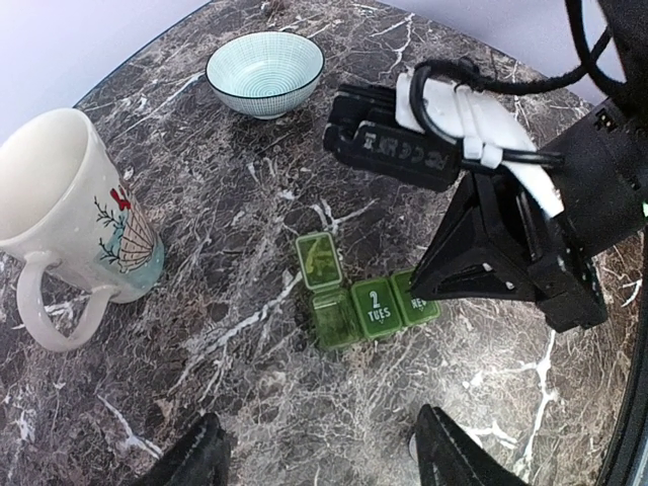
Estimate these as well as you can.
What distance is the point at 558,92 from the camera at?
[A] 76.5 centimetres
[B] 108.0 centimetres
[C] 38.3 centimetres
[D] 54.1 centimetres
[C]
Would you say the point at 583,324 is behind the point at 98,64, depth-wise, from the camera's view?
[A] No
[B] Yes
[A]
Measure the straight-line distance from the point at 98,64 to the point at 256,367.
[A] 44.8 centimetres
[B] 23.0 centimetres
[A]
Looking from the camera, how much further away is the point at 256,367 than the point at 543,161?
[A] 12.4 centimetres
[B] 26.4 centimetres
[A]
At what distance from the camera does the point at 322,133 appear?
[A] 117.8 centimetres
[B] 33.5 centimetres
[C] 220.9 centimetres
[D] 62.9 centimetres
[B]
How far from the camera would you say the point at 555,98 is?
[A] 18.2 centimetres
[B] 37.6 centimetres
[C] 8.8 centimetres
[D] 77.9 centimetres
[B]
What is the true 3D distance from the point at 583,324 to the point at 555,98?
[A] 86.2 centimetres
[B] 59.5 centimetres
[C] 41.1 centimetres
[C]
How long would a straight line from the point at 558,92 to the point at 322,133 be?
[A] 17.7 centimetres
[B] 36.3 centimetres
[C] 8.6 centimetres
[B]
